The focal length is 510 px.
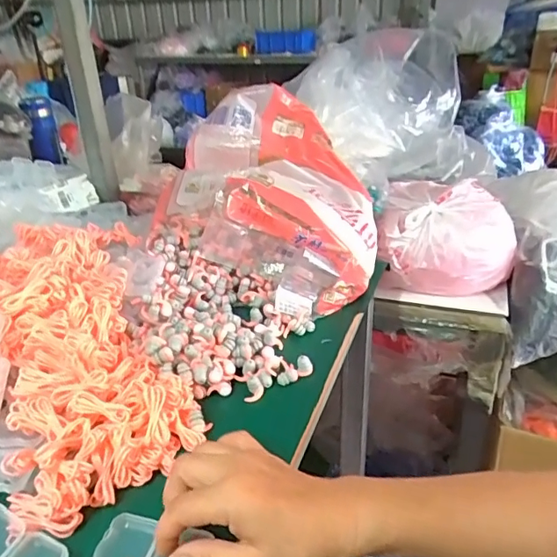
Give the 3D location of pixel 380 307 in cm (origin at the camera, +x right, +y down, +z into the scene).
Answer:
(15.9, 4.6, 79.3)

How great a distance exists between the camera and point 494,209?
75.2cm

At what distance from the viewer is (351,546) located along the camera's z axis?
0.305m

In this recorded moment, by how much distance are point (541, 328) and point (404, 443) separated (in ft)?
2.037

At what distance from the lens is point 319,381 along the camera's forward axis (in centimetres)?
51.6

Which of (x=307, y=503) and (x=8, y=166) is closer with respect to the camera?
(x=307, y=503)

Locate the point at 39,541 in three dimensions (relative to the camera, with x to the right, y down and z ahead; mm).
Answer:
(-161, 176, 343)

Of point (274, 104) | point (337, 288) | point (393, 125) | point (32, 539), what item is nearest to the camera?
point (32, 539)

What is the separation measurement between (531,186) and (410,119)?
259 mm

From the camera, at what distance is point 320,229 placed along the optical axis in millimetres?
597

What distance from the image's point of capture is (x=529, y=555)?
1.029 feet

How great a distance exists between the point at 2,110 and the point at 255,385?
0.896m

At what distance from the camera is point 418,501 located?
325 millimetres

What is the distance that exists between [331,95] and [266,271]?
53.3 cm

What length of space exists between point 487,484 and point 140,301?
0.377m

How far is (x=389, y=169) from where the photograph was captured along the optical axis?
3.268 ft

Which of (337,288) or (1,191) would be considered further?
(1,191)

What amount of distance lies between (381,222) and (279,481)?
518mm

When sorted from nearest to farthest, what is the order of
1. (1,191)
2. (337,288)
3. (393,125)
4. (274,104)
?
(337,288) → (274,104) → (1,191) → (393,125)

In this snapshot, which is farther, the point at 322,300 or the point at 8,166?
the point at 8,166

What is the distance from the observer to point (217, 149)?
2.311 feet

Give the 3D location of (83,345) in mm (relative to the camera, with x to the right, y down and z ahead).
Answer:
(-163, 56, 429)

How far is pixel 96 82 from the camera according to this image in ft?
2.539
